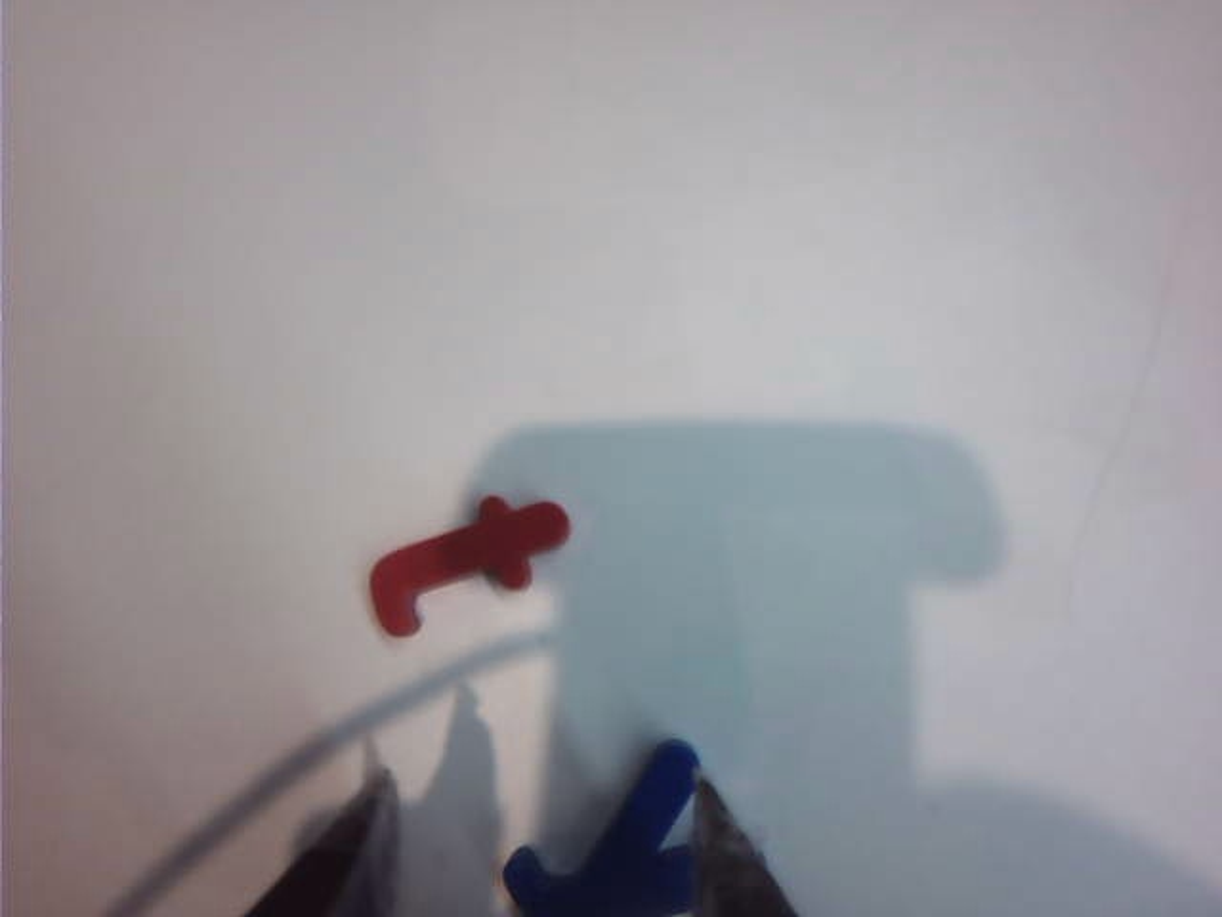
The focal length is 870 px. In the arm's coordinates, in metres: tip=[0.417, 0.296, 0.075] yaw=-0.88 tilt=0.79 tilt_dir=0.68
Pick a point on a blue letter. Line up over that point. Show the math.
Blue letter: pixel (606, 851)
Going straight down, the gripper lands at: (563, 761)
Offset right in the picture ≈ 0.007 m
Offset up in the picture ≈ -0.012 m
Picture right, in the arm's axes = (cos(yaw), sin(yaw)) = (cos(-0.88), sin(-0.88)) = (0.637, -0.771)
Picture up, in the arm's axes = (-sin(yaw), cos(yaw)) = (0.771, 0.637)
Move = offset right × picture right + offset up × picture up = 0.007 × (0.637, -0.771) + (-0.012) × (0.771, 0.637) = (-0.005, -0.013) m
New position = tip + move = (0.417, 0.296) + (-0.005, -0.013) = (0.412, 0.283) m
Distance to move = √((-0.005)² + (-0.013)²) = 0.014 m
Lined up to begin with (within 0.02 m)? 0.014 < 0.02, so yes
